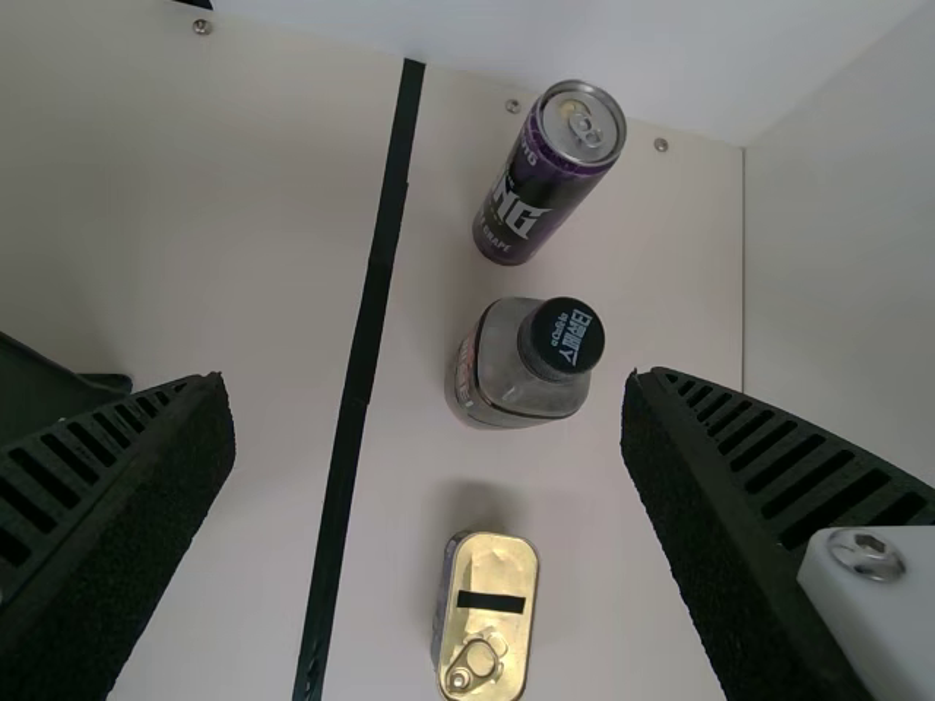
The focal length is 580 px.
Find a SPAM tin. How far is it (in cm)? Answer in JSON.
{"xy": [488, 614], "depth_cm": 35.2}
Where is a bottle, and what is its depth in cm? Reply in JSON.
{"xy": [513, 383], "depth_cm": 29.9}
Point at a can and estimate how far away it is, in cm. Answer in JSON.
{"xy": [533, 183], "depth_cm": 34.2}
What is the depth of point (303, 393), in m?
0.40
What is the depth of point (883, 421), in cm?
35.4
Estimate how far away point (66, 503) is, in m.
0.08
